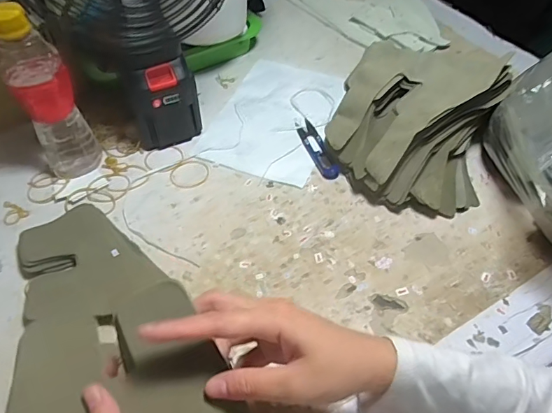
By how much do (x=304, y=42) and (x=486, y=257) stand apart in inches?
16.66

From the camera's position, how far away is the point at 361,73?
50.1 centimetres

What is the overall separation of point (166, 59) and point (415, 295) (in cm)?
35.5

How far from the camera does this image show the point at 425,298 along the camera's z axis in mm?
420

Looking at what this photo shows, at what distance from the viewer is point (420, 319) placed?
40.6 cm

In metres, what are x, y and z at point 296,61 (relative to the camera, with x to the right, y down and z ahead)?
(0.031, -0.213, 0.666)

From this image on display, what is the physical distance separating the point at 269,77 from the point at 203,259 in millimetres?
309

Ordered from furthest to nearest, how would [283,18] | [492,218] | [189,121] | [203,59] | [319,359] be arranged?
[283,18] → [203,59] → [189,121] → [492,218] → [319,359]

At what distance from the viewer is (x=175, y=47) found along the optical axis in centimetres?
49.2

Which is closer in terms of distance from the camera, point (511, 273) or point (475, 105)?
point (511, 273)

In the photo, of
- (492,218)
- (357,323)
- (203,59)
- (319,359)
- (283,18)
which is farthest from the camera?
(283,18)

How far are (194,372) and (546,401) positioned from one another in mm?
227

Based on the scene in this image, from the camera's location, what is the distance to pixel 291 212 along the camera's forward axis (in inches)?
19.25

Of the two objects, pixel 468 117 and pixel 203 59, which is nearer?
pixel 468 117

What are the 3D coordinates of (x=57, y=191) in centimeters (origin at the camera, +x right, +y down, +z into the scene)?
(-24.5, -1.7, 50.7)

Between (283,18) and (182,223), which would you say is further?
(283,18)

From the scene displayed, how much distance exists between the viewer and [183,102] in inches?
20.44

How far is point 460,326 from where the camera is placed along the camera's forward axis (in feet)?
1.32

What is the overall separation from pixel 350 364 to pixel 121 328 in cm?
14.3

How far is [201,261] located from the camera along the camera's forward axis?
1.487ft

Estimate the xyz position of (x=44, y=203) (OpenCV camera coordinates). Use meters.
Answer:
(-0.257, -0.003, 0.501)

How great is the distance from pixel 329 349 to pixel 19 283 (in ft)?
1.09

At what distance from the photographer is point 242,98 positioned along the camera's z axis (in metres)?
0.61
